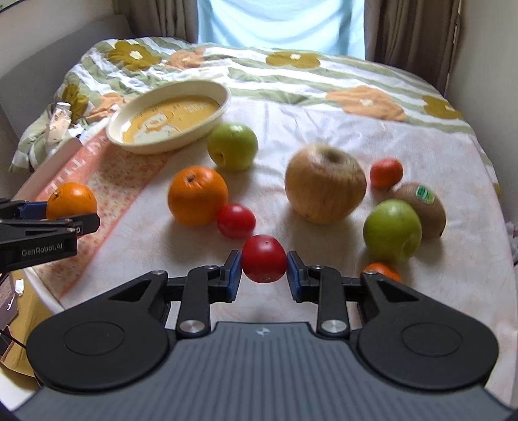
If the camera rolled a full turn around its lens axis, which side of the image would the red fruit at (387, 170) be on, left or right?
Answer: Right
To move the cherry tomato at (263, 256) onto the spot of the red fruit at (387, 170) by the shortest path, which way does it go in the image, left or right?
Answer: Right
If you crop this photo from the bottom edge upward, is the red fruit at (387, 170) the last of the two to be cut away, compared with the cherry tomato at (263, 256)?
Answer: Yes
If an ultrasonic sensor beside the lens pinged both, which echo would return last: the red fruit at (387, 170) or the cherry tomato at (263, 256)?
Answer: The red fruit
